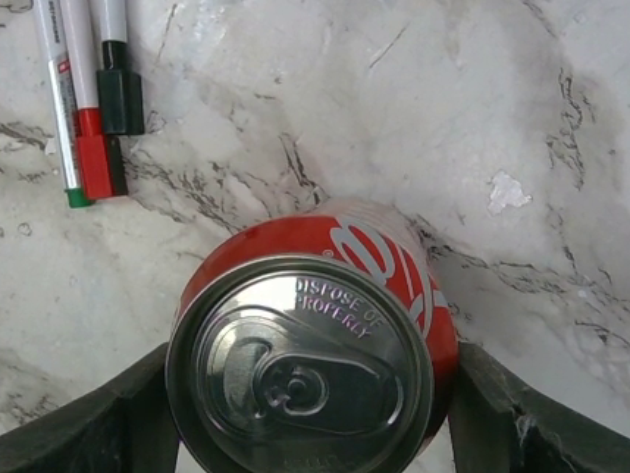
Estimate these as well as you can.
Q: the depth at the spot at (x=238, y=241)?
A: 5.0 inches
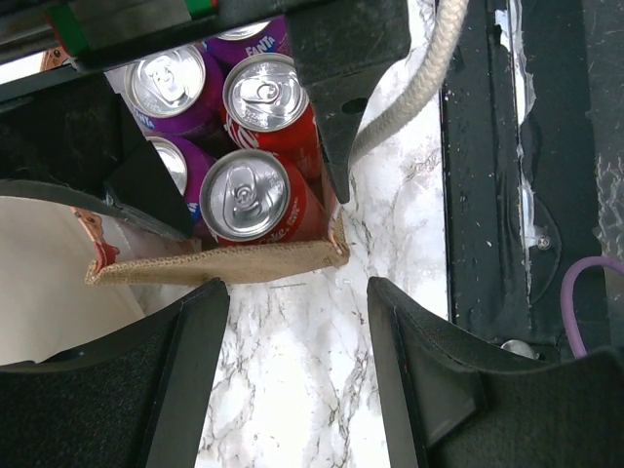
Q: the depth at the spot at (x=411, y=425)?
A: 3.4 inches
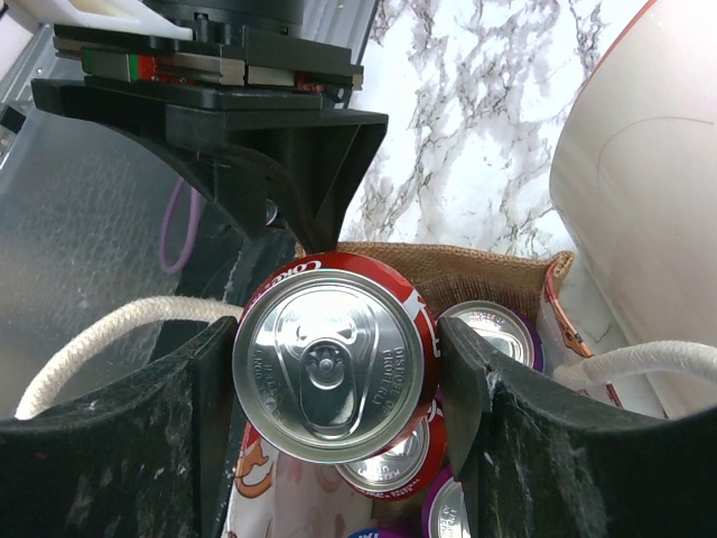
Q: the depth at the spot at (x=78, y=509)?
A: 2.4 inches
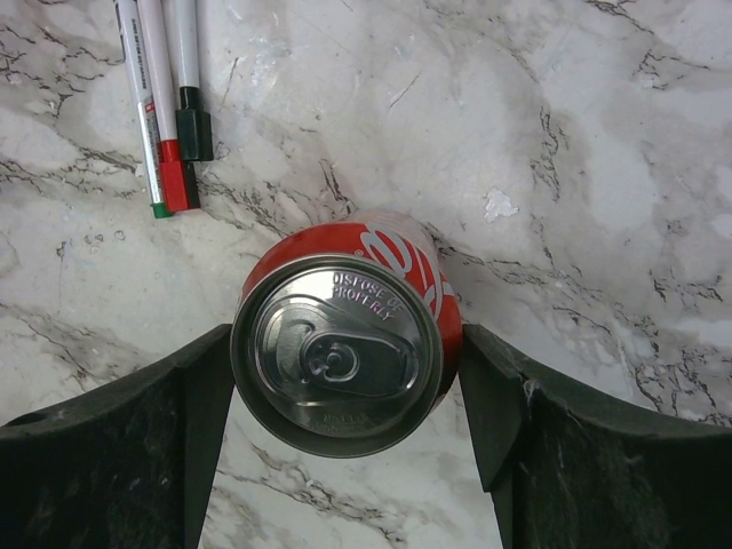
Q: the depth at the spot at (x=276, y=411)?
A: 4.7 inches
